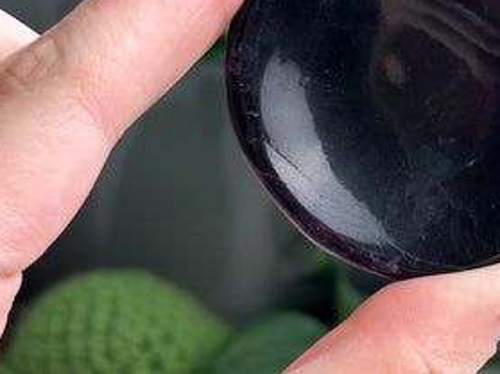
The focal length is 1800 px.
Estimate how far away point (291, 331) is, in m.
0.57
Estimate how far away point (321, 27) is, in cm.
40.2
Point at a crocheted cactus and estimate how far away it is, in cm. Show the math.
Position in the image: (110, 346)
Opposite edges: (0, 358), (230, 331)
Span in the image = sqrt((230 - 0)^2 + (358 - 331)^2) = 232 px
Physical span: about 7.3 cm
Depth = focal length * physical span / span in the image = 1800 * 7.3 / 232 = 56.6 cm
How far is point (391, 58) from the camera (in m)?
0.41
